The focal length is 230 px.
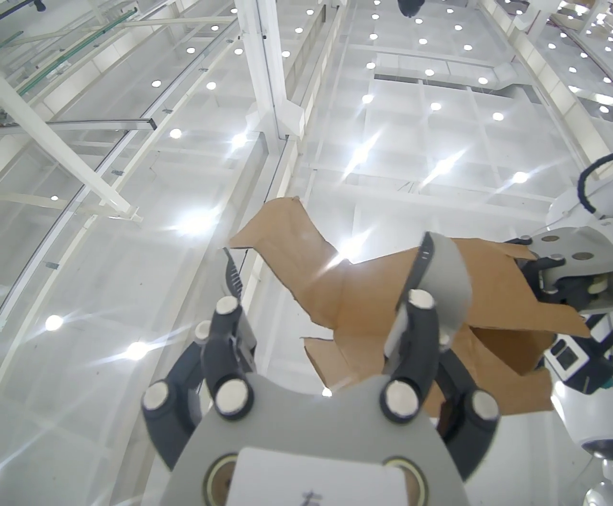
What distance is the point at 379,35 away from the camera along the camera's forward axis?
19.376 feet

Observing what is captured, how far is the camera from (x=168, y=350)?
348.6 centimetres

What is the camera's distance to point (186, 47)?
5.553 metres

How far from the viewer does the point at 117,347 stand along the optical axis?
3.302 m

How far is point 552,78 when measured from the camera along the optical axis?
4.030 meters

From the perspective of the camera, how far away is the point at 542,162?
4.100m

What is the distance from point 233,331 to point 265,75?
17.095ft

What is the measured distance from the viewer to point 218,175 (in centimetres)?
458.6

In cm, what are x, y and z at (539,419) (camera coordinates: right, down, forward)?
(281.9, 221.4, 270.9)

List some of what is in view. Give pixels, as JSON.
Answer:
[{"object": "cardboard", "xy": [364, 292]}]

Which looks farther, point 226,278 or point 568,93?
point 568,93

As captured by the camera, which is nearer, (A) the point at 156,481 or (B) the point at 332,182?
(A) the point at 156,481

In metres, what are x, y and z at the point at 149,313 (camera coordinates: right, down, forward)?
(-2.687, 1.113, 3.576)

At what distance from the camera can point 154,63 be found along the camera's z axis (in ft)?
16.774

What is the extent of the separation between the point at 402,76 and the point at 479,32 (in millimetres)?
2503

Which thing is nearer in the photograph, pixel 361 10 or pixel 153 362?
pixel 153 362

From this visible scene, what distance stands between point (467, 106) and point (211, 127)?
5.586 m

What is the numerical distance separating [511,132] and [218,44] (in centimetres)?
712.1
